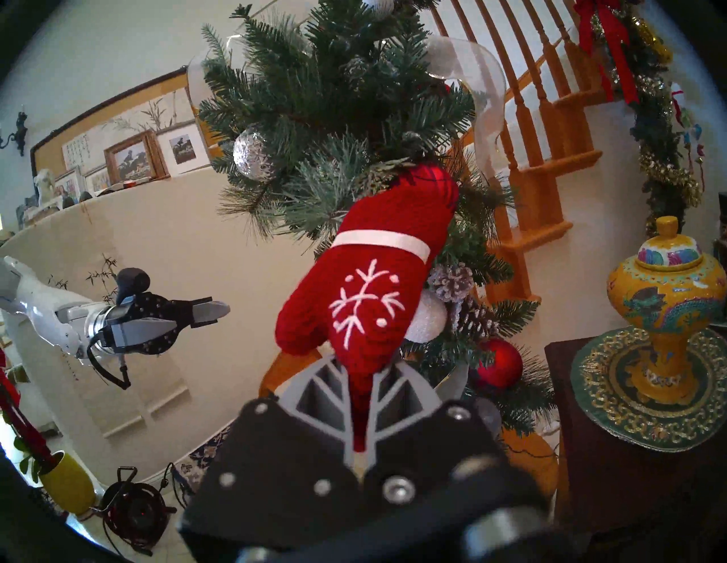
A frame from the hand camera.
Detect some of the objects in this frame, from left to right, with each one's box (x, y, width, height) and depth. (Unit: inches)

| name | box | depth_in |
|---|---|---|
| framed picture | [84, 165, 27, 32] | 52.1 |
| framed picture | [104, 131, 63, 53] | 54.6 |
| framed picture | [157, 121, 53, 56] | 58.2 |
| green Christmas tree | [200, 0, 354, 432] | 11.0 |
| silver ball ornament | [233, 127, 40, 55] | 14.2 |
| white ball ornament | [405, 289, 42, 54] | 12.7 |
| pine cone | [428, 262, 47, 40] | 11.4 |
| pine cone | [450, 295, 49, 46] | 12.8 |
| red ball ornament | [472, 338, 51, 51] | 14.2 |

